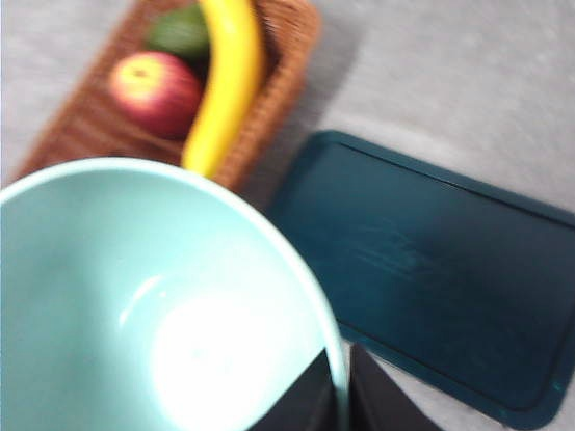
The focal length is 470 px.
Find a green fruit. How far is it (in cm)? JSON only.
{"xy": [182, 31], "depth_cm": 41.9}
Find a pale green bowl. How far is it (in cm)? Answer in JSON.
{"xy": [157, 344], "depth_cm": 16.5}
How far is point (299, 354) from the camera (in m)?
0.149
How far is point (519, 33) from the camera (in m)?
0.423
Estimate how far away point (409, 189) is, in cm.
39.4
